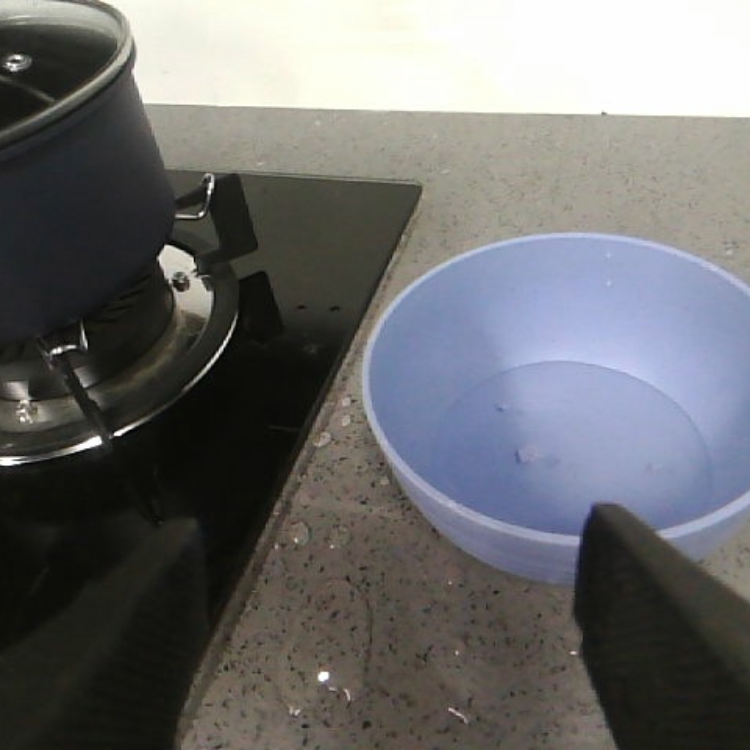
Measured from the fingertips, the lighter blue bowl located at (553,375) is 22.4 cm away.
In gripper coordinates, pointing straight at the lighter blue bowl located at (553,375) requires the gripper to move down.
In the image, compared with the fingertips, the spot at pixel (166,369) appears higher.
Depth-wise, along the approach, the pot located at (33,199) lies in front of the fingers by 18.6 cm.
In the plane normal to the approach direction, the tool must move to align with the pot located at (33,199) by 12.9 cm to the left and 2.7 cm up.
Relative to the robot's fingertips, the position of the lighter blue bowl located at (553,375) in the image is higher.
